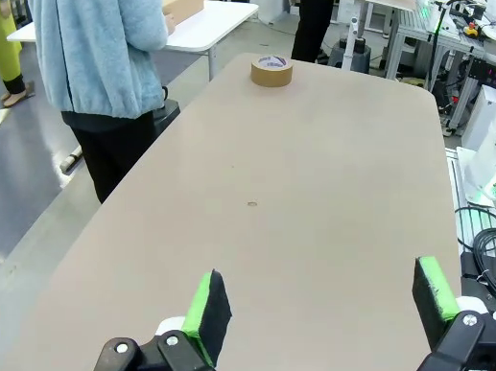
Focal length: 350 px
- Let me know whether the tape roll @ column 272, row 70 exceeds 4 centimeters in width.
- Yes.
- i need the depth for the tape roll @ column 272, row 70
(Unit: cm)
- About 81.7 centimeters.
